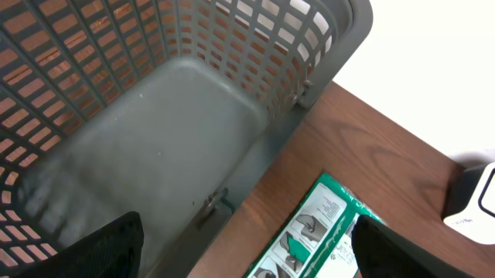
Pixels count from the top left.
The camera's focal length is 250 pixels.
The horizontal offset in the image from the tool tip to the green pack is 9.2 centimetres right.
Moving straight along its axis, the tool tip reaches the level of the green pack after 20.4 centimetres.
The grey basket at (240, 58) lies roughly 36.3 centimetres from the fingertips.
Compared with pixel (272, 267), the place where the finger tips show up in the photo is higher.
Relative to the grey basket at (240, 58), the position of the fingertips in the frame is lower.
